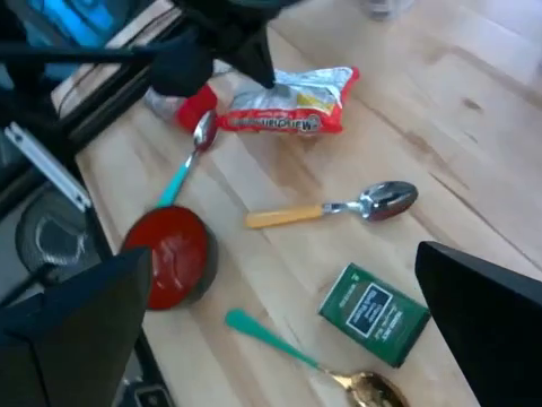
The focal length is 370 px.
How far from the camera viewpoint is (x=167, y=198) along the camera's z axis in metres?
0.479

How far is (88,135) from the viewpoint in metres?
0.586

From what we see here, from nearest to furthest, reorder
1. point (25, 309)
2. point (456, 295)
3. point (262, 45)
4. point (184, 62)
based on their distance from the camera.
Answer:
1. point (25, 309)
2. point (456, 295)
3. point (184, 62)
4. point (262, 45)

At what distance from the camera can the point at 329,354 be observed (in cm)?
35.3

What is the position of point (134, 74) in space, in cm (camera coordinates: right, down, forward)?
(-22.4, -21.2, 59.3)

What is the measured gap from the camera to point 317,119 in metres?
0.381

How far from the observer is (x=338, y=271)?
1.240ft

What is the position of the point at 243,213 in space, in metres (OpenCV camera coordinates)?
(-0.034, 0.011, 0.442)

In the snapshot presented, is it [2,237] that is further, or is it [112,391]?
[2,237]

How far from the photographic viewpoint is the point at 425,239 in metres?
0.361

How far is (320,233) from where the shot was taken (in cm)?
40.0

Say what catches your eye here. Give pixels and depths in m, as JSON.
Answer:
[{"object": "green tin", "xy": [374, 311], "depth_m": 0.324}, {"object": "packet", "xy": [295, 103], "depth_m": 0.390}]

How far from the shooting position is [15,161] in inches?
24.81

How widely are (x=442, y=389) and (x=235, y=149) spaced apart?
340 mm

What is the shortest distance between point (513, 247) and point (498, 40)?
23.3cm

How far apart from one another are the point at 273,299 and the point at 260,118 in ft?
0.640

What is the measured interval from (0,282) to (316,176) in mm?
1953

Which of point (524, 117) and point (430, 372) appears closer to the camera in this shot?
point (430, 372)
